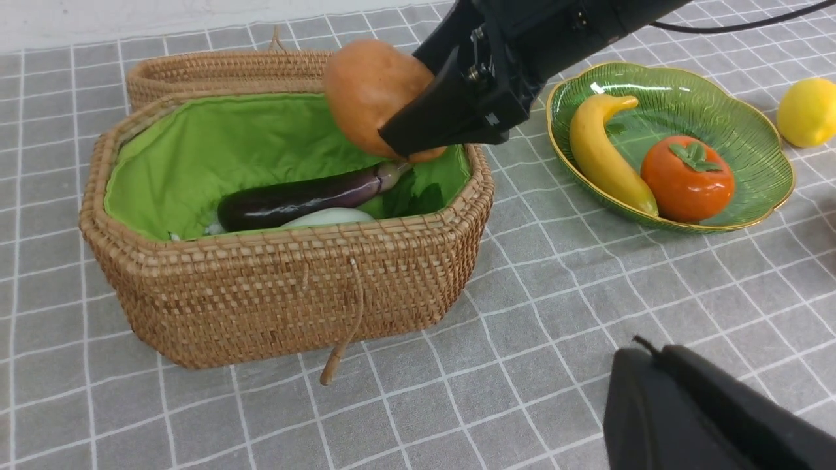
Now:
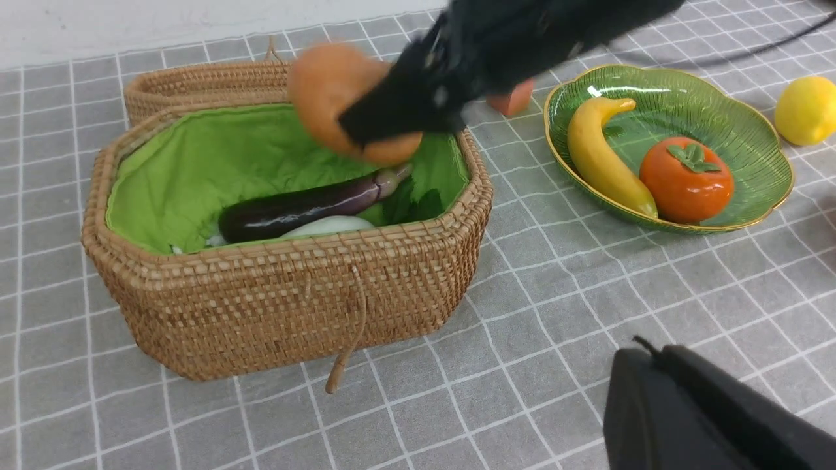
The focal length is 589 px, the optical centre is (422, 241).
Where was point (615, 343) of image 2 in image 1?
[612, 340]
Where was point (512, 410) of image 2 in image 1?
[508, 405]
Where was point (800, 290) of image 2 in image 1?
[798, 292]
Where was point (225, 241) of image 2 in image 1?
[223, 230]
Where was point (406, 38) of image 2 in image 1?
[410, 30]
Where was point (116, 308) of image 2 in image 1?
[113, 294]
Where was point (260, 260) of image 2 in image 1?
[258, 249]
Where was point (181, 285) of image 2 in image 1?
[178, 272]
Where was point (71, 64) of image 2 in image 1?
[72, 49]
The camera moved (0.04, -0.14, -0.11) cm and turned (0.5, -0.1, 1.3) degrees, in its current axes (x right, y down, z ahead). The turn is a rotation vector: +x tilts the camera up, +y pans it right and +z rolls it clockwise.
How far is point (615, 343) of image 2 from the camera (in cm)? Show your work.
Same point in image 1: (612, 340)
Lens distortion: small
Corrected for the turn = (612, 340) rotated by (-0.5, 0.1, -1.3) degrees = (616, 341)
Parallax in y = 341 - 343 = -2 px, too small to triangulate
Depth ~ 50.5 cm
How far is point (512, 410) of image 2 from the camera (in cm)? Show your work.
Same point in image 1: (508, 405)
Lens distortion: small
Corrected for the turn = (508, 405) rotated by (-0.5, 0.1, -1.3) degrees = (513, 409)
Parallax in x = 513 - 512 = 1 px, too small to triangulate
Depth ~ 45.6 cm
